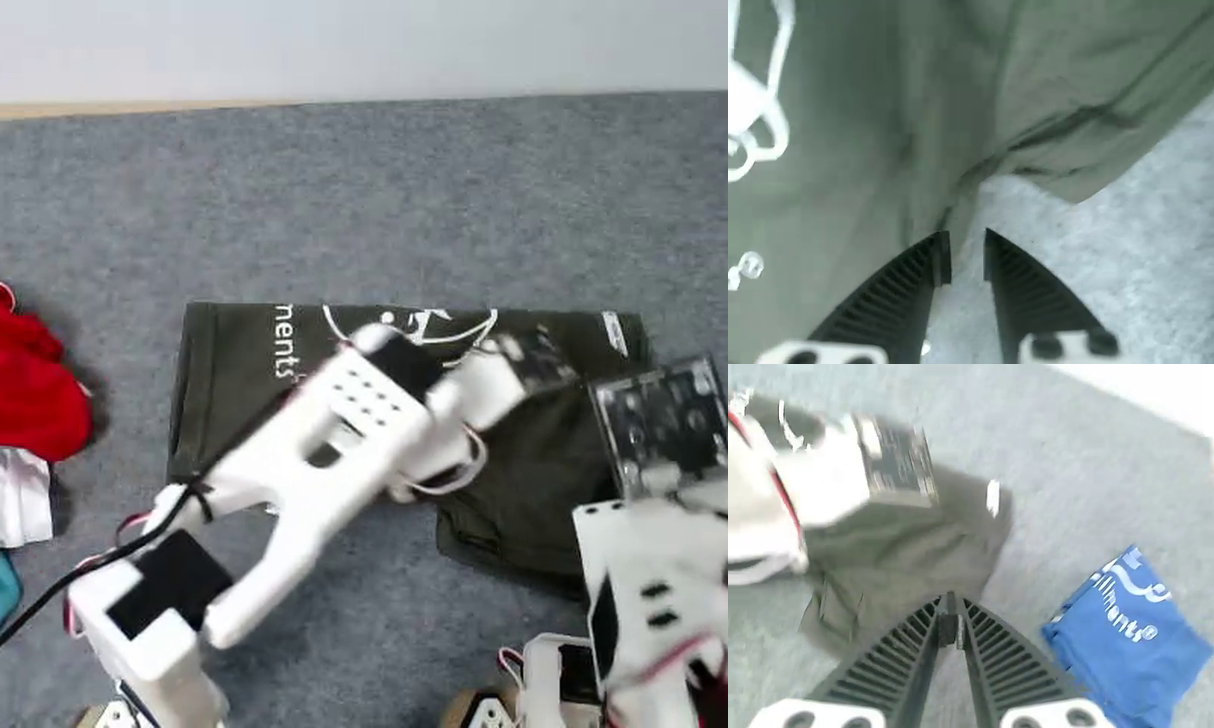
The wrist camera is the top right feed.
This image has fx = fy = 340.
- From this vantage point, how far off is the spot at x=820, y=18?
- It's roughly 140mm from the lens.
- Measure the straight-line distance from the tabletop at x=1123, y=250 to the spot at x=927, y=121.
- Roughly 116mm in a straight line.
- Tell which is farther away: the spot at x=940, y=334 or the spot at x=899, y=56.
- The spot at x=940, y=334 is farther.
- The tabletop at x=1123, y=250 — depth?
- Maybe 172mm.
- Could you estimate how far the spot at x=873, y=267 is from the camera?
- Depth: 178mm.
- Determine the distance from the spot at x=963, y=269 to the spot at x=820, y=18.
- I get 132mm.
